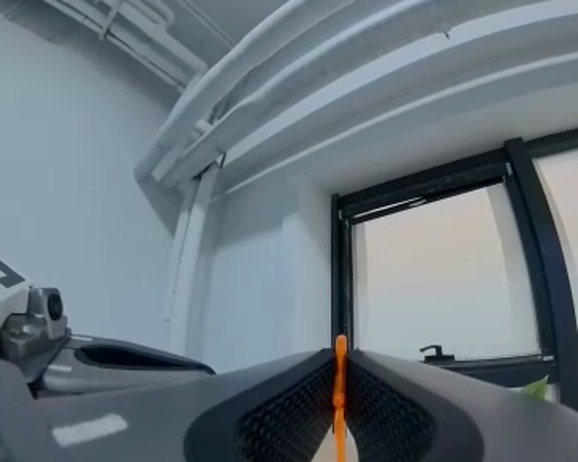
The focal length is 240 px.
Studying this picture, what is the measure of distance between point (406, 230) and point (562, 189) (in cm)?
67.6

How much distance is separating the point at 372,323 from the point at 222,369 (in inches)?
29.92

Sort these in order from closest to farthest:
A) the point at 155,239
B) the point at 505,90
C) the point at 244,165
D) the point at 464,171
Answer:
the point at 505,90, the point at 464,171, the point at 244,165, the point at 155,239

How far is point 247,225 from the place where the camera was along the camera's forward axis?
1297 millimetres

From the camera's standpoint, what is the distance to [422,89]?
77.3cm

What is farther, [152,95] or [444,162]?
[152,95]

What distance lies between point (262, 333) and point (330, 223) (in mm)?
607

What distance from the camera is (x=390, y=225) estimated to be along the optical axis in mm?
1031

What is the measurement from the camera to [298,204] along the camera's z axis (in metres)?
1.051

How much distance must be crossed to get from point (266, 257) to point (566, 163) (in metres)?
1.334

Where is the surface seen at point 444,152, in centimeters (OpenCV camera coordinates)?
(62.1, -33.5, 82.2)

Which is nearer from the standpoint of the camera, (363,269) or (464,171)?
(464,171)

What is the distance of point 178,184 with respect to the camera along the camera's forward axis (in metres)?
1.579

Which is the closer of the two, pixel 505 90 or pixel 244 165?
pixel 505 90

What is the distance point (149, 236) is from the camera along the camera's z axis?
1.576 meters

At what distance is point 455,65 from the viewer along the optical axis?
0.654 m

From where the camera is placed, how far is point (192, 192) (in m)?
1.459

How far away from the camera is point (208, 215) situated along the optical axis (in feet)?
5.056

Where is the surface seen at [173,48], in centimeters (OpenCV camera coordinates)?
(-85.3, -123.0, 141.9)

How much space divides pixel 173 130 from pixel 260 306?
932mm

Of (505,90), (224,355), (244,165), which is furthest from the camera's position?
(244,165)

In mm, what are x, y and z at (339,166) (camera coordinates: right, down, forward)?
(216, -286, 1025)

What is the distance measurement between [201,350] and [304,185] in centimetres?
105.5
